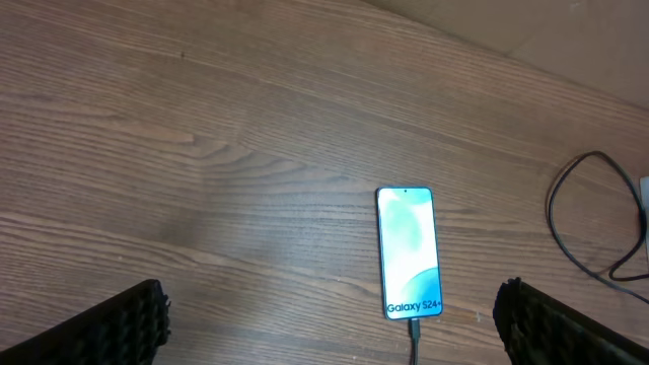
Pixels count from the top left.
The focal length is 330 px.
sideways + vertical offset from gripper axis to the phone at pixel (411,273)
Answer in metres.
right 0.104 metres, down 0.202 metres
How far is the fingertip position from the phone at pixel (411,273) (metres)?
0.331 metres
